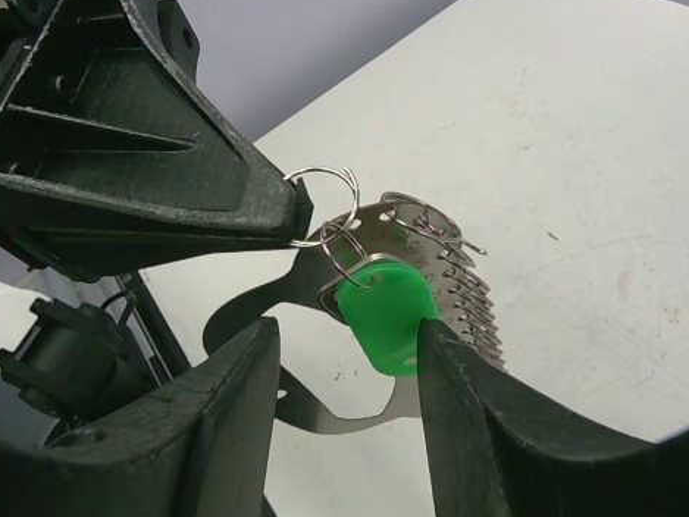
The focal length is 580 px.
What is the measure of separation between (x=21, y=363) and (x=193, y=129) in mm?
370

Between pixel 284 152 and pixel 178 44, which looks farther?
pixel 284 152

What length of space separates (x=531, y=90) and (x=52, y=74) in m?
0.608

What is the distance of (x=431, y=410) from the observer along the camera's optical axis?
12.2 centimetres

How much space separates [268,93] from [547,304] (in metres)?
0.487

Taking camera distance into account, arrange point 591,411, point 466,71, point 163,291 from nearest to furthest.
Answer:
point 591,411 < point 163,291 < point 466,71

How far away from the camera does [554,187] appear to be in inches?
22.57

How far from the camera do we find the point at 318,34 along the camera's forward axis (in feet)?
2.578

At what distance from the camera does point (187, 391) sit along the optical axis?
0.094m

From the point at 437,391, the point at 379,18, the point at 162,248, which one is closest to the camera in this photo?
the point at 437,391

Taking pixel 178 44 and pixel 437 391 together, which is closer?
pixel 437 391

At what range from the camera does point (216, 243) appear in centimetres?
14.7

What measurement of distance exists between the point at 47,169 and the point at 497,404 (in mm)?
131

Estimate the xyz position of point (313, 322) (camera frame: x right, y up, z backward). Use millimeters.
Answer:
(-30, -62, -566)

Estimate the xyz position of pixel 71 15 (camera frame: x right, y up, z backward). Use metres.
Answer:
(-0.079, 0.070, -0.168)

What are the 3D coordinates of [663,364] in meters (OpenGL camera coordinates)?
(0.246, -0.082, -0.436)

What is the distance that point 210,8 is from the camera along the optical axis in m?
0.688

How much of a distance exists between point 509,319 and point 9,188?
0.430 meters

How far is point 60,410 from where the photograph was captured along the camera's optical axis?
0.469 metres

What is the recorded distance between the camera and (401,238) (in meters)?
0.136

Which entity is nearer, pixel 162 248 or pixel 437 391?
pixel 437 391

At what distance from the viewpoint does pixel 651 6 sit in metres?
0.694

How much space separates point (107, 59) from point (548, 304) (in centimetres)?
42.1
